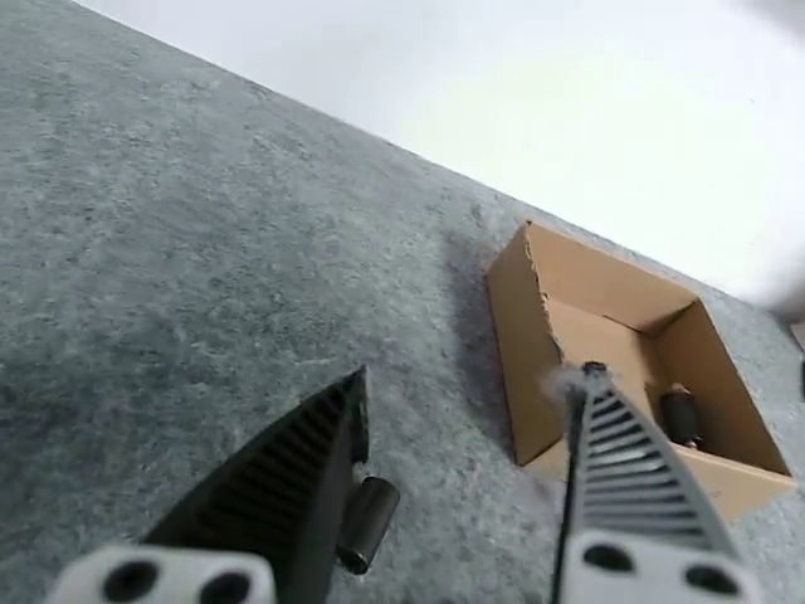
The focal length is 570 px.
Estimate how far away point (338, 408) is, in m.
0.116
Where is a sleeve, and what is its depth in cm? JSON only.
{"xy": [364, 521], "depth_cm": 21.7}
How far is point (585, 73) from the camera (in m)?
0.414
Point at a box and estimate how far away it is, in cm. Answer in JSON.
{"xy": [528, 341], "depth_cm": 31.2}
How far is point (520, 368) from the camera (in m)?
0.314
